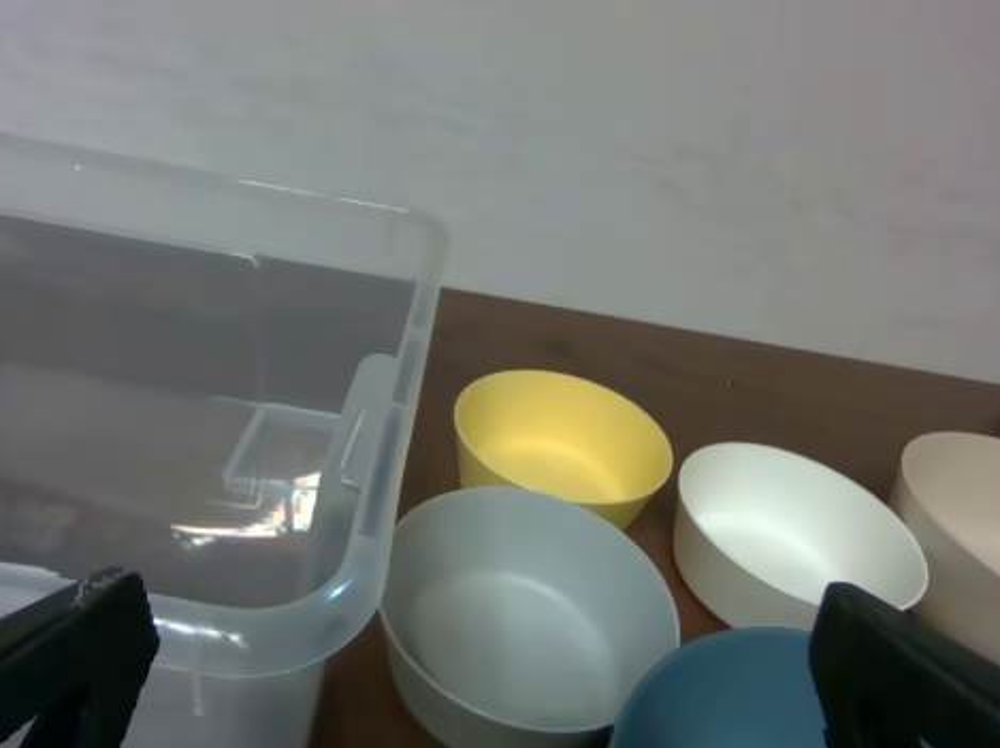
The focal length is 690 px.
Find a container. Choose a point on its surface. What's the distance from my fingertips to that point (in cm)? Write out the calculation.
Where the fingertips would meet: at (469, 634), depth ≈ 9.5 cm
Container: at (783, 531), depth ≈ 38.5 cm
Forward = object depth - fingertip depth = 38.5 - 9.5 = 29.0 cm
Right of the fingertips ≈ 17.5 cm
Down from the fingertips ≈ 4.9 cm
Total distance = √(forward² + right² + down²) = √(29.0² + 17.5² + 4.9²) = 34.2 cm
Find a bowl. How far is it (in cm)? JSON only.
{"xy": [531, 627], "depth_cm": 30.3}
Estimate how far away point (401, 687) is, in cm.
24.9
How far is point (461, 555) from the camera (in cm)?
31.5
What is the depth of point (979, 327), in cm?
60.9
